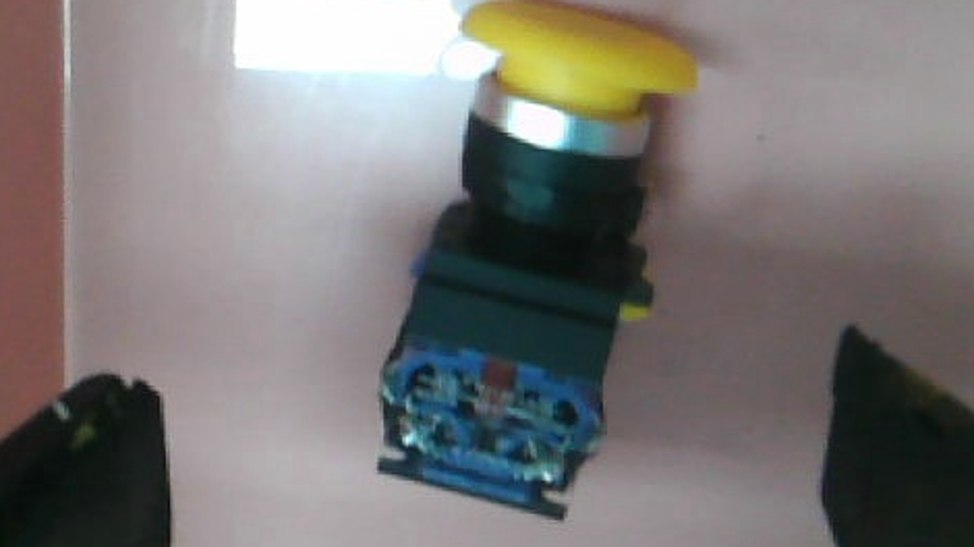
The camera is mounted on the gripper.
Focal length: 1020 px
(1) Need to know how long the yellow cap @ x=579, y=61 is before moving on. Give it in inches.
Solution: roughly 1.4 inches
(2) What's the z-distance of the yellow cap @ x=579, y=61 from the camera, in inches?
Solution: roughly 5.9 inches
